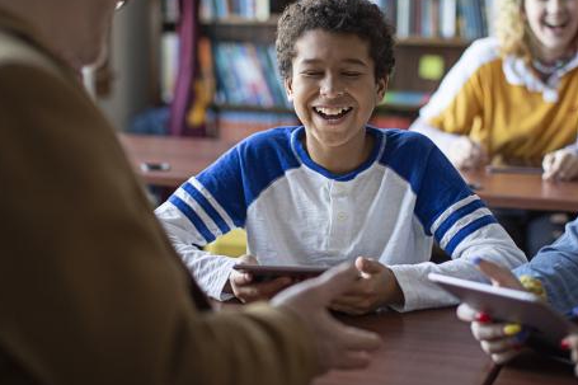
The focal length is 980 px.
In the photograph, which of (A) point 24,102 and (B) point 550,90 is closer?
(A) point 24,102

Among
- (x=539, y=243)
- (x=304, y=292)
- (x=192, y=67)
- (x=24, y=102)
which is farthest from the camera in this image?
(x=192, y=67)

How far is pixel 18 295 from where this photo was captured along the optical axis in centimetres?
82

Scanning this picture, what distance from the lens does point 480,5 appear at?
15.8 ft

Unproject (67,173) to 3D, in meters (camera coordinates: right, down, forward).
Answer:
(-0.18, -0.02, 0.83)

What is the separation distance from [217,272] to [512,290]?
0.58m

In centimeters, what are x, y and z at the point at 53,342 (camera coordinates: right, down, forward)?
(-19, 12, 82)

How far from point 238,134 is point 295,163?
10.9ft

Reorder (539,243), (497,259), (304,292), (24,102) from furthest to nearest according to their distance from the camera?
(539,243)
(497,259)
(304,292)
(24,102)

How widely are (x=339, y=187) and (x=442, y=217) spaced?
21 centimetres

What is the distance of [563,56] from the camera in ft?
11.1

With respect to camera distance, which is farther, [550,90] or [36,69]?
[550,90]

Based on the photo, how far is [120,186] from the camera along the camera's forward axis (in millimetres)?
871

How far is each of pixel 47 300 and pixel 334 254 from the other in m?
1.13

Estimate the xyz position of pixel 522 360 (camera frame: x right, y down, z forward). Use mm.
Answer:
(327, 235, 1366)

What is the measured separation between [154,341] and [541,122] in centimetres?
269

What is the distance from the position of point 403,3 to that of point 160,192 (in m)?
1.94

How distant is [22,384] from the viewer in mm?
900

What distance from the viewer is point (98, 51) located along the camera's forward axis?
1103 mm

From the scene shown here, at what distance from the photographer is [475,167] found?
3.05 metres

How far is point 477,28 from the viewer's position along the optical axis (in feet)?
16.0

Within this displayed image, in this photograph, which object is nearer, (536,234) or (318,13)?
(318,13)

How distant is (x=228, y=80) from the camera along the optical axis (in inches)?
212
